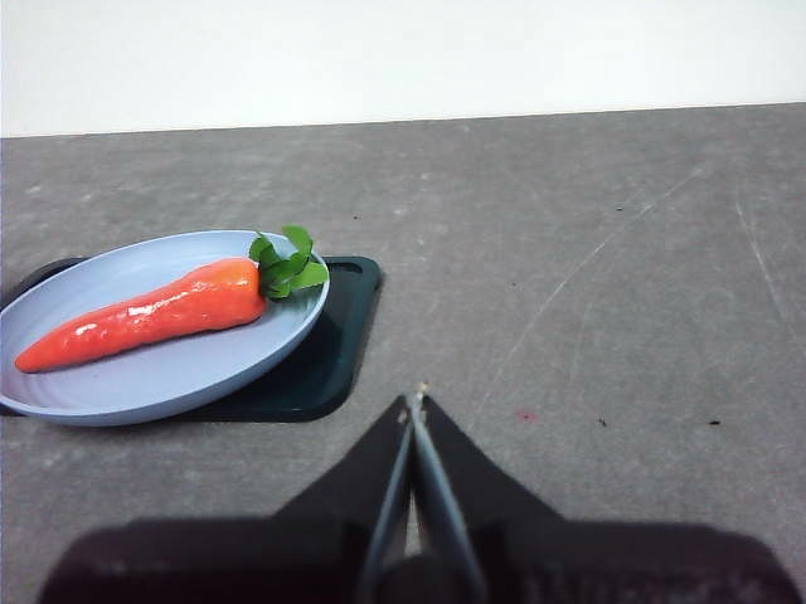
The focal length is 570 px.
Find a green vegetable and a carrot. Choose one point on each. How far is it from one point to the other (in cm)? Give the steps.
Green vegetable: pixel (283, 276), depth ≈ 35.3 cm
Carrot: pixel (222, 295), depth ≈ 33.1 cm
Difference in the image plane ≈ 3.3 cm
Depth difference = 35.3 - 33.1 = 2.2 cm
Distance = √(difference in the image plane² + depth difference²) = √(3.3² + 2.2²) = 4.0 cm
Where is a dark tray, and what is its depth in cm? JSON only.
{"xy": [309, 384], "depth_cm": 31.0}
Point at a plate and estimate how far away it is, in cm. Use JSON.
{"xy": [174, 376], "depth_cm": 31.8}
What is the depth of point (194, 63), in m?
0.702
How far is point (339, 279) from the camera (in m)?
0.400
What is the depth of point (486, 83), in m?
0.683
